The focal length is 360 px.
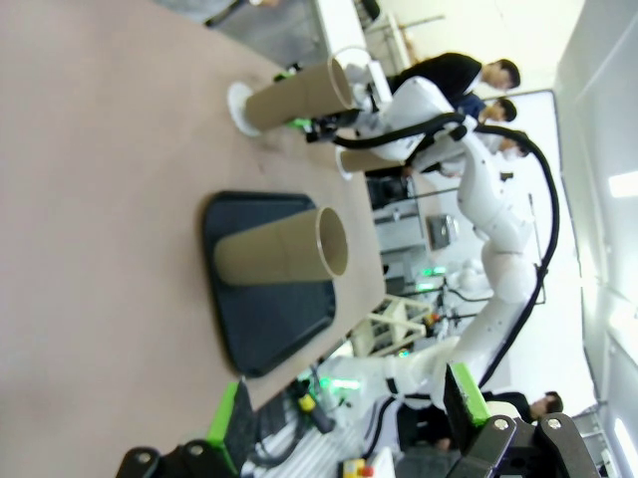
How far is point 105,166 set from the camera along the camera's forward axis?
0.323 metres

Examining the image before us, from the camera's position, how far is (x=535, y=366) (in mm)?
3611

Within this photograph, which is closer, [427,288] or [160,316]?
[160,316]

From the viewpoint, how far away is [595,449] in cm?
289.6

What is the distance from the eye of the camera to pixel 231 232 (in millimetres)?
498

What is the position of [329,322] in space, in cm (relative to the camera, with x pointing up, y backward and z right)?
(-15.2, -71.1, 1.8)

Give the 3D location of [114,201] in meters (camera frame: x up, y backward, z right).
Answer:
(0.045, -0.330, -0.212)

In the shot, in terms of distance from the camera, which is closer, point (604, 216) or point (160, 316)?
point (160, 316)

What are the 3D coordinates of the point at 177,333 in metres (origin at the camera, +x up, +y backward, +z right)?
(-0.100, -0.384, -0.163)

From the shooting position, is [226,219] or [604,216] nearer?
[226,219]

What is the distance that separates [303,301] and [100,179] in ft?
1.378

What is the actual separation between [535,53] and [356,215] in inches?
142.68

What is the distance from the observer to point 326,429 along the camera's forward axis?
0.851m

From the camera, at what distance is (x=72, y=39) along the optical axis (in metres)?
0.276

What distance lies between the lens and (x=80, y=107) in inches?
11.55

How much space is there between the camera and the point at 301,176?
2.368 feet

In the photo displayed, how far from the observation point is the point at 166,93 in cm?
41.0

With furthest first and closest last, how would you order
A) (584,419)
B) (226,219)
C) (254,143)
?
(584,419) > (254,143) > (226,219)

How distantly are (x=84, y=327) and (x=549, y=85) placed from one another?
14.494ft

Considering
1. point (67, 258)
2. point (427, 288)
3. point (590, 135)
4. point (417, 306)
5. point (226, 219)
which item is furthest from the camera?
point (590, 135)

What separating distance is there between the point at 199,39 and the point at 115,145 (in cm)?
25.7

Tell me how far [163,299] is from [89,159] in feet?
0.563

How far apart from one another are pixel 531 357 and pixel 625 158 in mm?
2456
